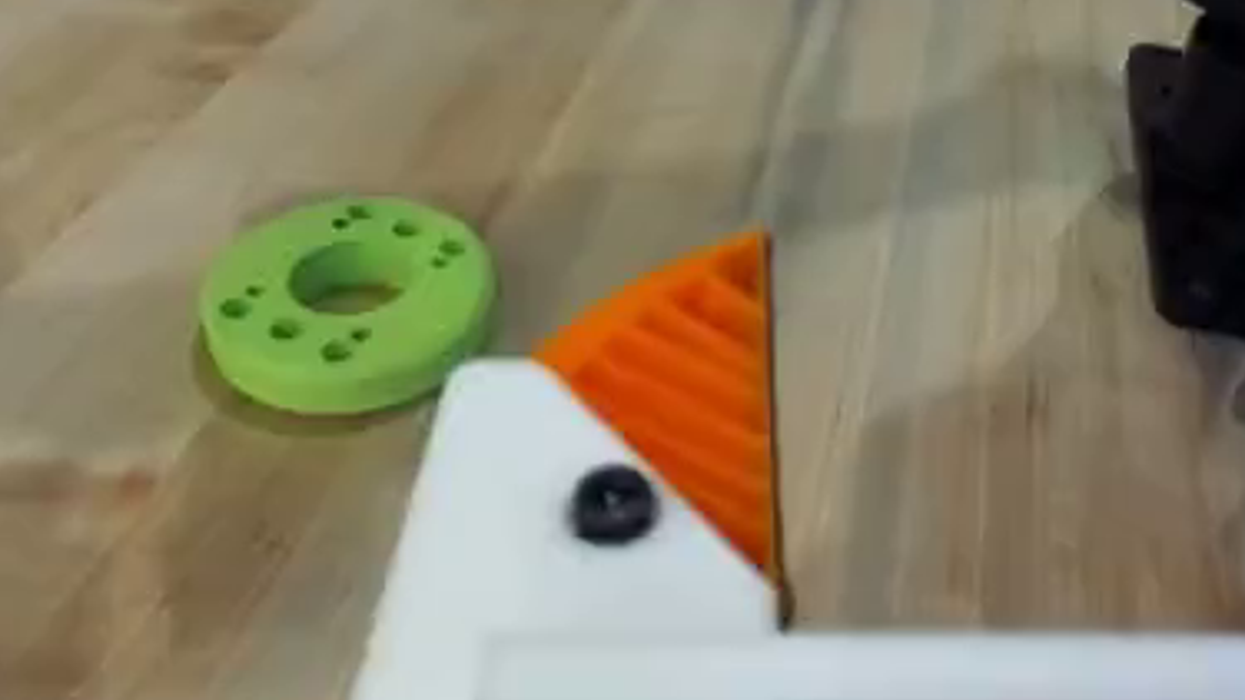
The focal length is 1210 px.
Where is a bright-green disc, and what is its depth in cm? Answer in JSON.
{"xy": [353, 286], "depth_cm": 40.4}
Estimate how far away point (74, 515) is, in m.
0.326
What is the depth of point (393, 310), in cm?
37.2
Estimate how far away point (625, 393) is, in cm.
14.6
